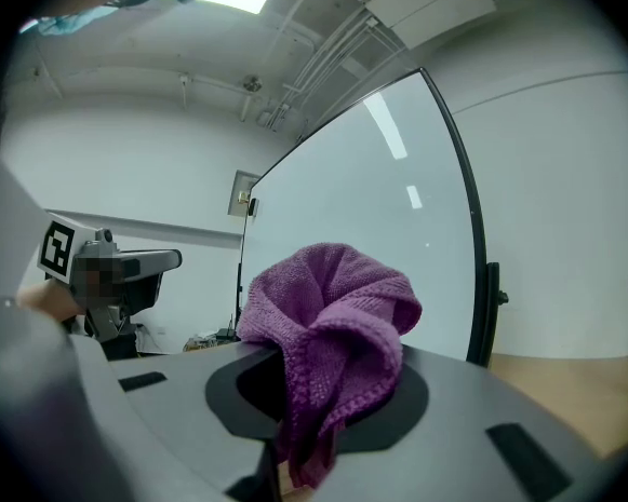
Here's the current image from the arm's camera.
Need to know how much deeper the surface at x=398, y=119 is than the cloth at pixel x=331, y=343. Give it in millimeters. Tell me briefly.
Answer: Looks like 279 mm.
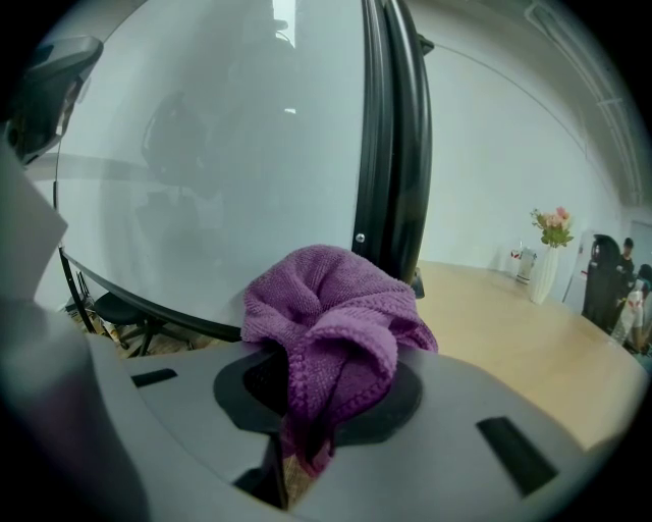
Need to know how much deeper the surface at x=444, y=278 is than the surface at x=309, y=277. Give it in millimeters. Tell me briefly.
Answer: Looks like 403 mm.
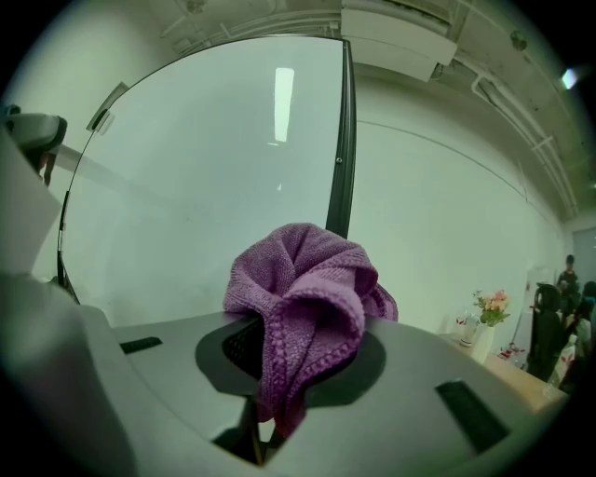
Need to know how much deeper the surface at x=389, y=204 is than the surface at x=244, y=222. Give it in millimeters. Tell me briefly.
Answer: Looks like 625 mm.
